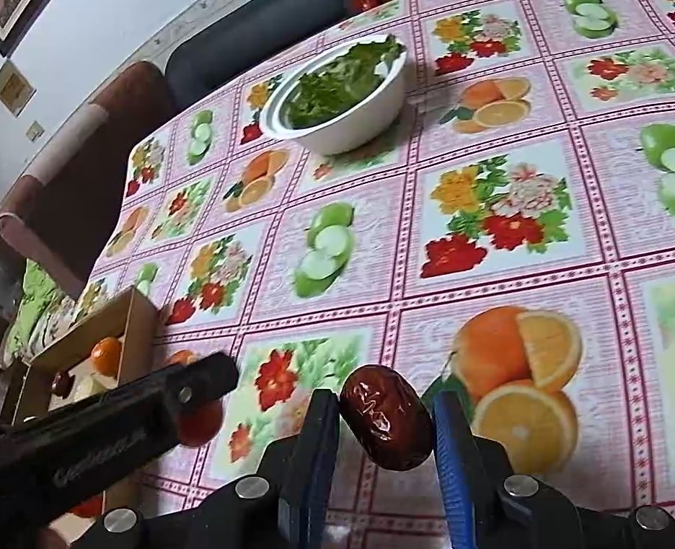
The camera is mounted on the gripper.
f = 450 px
Please tell me the depth of the wrinkled dark red date at <387, 423> as seen from the camera. (in millimetres)
=> 113 mm
does pixel <583, 543> sit further than 100 mm away from the lens
=> no
Give the depth of pixel <410, 40> relative to the camera. (in millimetres)
=> 429 mm
Guess how far the box at <132, 327> is from the lens. (in millimetres)
=> 349 mm
Camera-to-pixel <482, 448> range in millimetres?
=> 90 mm
If I'm looking through this camera, how far away is pixel <459, 71> in millimetres?
=> 382 mm
